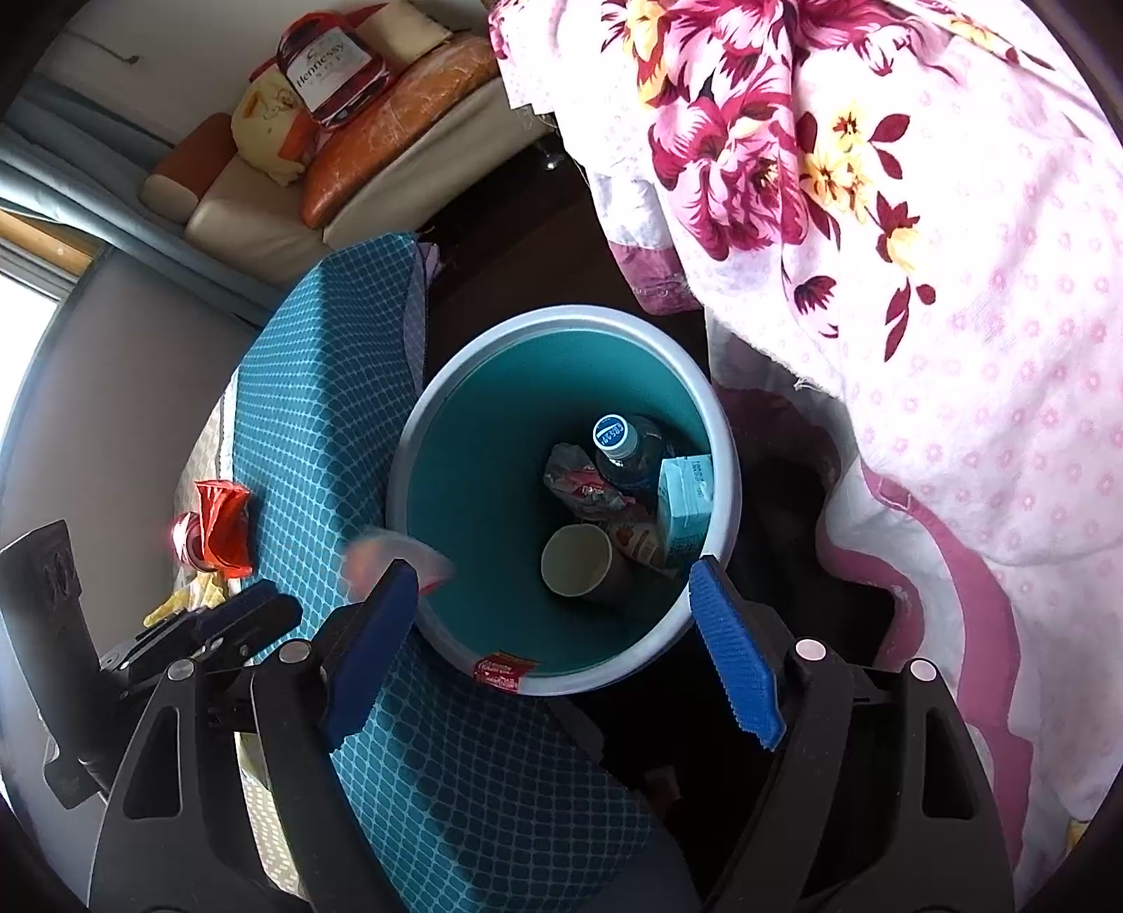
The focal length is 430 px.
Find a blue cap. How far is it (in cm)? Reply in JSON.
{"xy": [614, 432], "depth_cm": 33.0}
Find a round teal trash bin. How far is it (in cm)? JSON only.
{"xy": [528, 385], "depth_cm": 33.1}
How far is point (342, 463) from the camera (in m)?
0.27
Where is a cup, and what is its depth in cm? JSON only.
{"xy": [582, 565], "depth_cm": 39.1}
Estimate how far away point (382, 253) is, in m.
0.43
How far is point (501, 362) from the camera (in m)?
0.30
